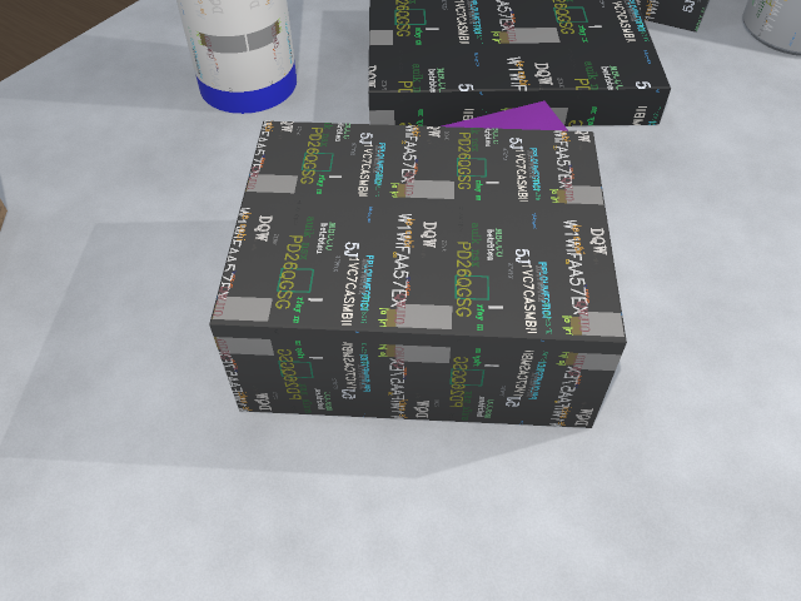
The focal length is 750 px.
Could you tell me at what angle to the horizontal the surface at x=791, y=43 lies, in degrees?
90
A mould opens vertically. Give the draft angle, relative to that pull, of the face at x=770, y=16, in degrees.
0
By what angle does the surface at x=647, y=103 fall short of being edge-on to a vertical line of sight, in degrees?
0
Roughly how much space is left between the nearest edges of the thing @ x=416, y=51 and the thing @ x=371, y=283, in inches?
2.8
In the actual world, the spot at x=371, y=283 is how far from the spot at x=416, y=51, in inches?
8.1
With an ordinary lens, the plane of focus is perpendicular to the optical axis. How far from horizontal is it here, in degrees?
38
